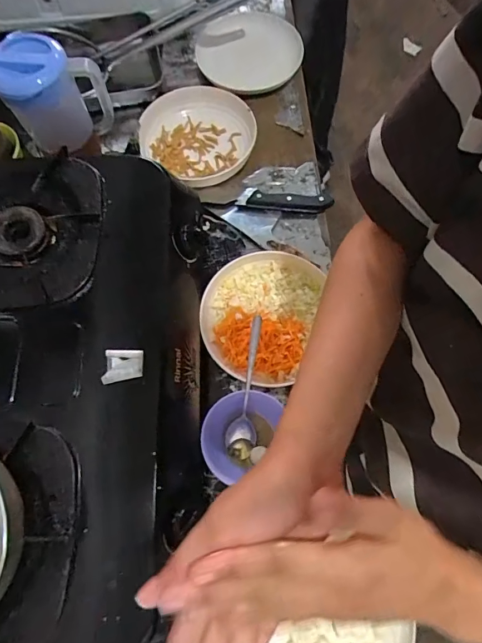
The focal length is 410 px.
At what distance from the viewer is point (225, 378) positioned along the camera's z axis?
0.571 metres

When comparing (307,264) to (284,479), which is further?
(307,264)

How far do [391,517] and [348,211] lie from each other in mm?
1545

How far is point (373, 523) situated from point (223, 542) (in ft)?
0.291

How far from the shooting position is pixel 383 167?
1.028 ft

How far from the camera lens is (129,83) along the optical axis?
0.820 m

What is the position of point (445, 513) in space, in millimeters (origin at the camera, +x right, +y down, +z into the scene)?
(154, 144, 311)

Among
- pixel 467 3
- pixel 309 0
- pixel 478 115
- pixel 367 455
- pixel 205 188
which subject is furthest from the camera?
pixel 467 3

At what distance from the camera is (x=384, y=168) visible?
313 millimetres

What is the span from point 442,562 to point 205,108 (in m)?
0.705

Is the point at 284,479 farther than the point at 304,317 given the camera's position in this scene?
No

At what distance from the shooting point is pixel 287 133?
0.708m

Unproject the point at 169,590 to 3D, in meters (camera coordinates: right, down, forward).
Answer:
(-0.038, 0.143, 0.222)

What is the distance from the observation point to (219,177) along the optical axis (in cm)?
64.5

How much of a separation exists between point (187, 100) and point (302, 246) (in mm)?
330

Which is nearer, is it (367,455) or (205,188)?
(367,455)

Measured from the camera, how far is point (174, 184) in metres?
0.611

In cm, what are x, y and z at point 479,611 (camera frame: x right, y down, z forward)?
(14.5, 17.6, 25.2)

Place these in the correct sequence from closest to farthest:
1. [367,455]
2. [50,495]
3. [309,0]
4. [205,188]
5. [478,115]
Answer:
[478,115] → [367,455] → [50,495] → [205,188] → [309,0]

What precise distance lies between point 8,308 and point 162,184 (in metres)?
0.272

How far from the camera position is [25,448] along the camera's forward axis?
0.430m

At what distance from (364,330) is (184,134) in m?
0.546

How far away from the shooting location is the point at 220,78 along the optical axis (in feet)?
2.608
